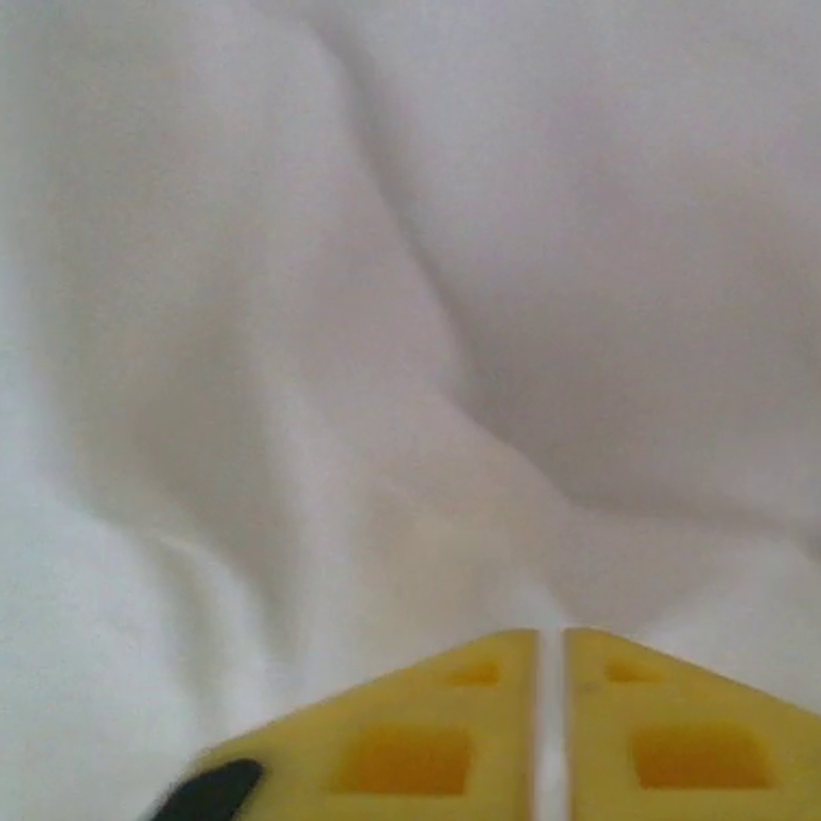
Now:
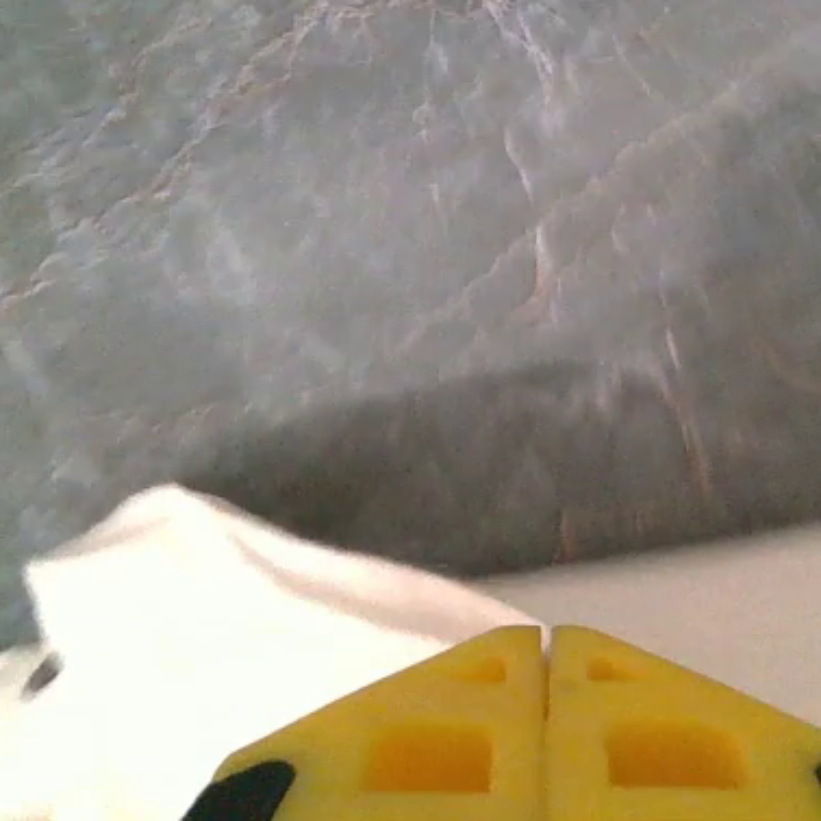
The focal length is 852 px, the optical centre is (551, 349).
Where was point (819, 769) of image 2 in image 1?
on the gripper
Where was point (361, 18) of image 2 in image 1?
out of view
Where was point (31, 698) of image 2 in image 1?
out of view
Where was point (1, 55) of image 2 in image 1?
out of view
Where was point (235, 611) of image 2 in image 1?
out of view
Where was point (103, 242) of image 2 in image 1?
out of view
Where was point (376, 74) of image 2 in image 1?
out of view
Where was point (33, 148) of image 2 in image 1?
out of view
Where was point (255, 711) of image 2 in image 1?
out of view
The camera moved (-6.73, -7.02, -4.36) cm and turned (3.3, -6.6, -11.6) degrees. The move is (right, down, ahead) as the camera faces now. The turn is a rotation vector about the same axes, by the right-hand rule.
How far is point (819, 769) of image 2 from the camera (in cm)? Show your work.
Same point in image 1: it moves with the camera, so can't triangulate
Depth by eye ≈ 6.2 cm
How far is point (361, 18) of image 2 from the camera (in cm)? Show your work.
Same point in image 1: out of view, so can't triangulate
Depth by eye ≈ 16.3 cm
